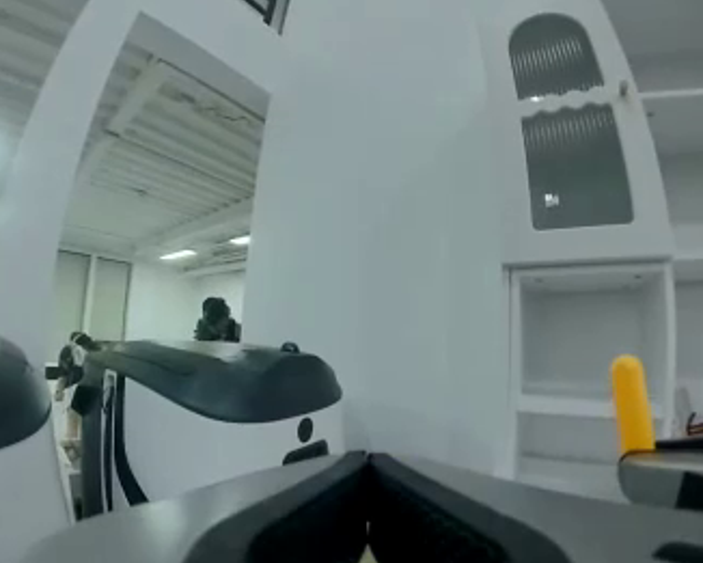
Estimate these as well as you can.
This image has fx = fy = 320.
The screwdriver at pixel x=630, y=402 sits 13.9 cm from the camera.
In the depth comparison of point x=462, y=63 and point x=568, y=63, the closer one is point x=568, y=63.
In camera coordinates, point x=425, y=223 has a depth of 99.1 cm.
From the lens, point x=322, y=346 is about 117.1 cm away.
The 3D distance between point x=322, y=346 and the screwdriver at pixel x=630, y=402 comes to 107.8 cm.
